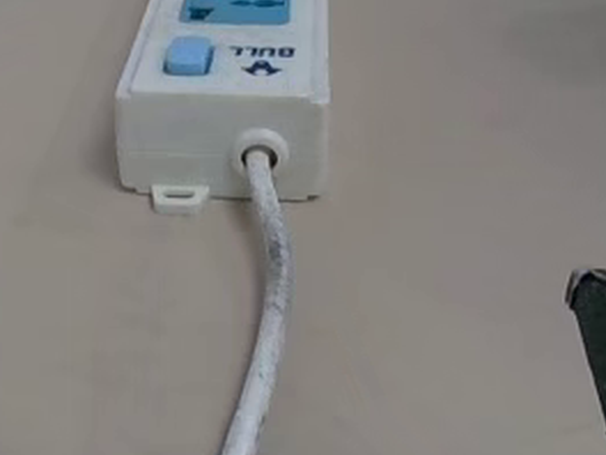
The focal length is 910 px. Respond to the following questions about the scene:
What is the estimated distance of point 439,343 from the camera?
0.658 feet

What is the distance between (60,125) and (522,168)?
5.26 inches

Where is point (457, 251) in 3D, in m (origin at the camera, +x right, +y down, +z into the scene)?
(0.037, 0.006, 0.228)

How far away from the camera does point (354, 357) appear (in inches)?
7.69

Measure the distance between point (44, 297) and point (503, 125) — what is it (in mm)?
146

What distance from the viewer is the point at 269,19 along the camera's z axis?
25.1 centimetres

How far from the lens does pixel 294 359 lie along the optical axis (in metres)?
0.19

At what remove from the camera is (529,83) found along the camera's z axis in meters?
0.30

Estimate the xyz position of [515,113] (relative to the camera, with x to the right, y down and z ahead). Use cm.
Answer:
(6.3, -3.4, 28.3)

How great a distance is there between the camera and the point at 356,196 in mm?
246

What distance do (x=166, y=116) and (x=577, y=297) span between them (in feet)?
0.45

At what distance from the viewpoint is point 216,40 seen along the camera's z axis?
241 mm

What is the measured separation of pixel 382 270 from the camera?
0.22 meters

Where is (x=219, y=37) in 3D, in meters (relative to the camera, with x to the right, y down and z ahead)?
(-0.023, -0.051, 0.242)

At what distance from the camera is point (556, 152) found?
0.27m

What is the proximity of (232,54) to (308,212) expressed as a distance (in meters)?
0.05

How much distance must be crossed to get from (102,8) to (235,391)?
0.20 meters
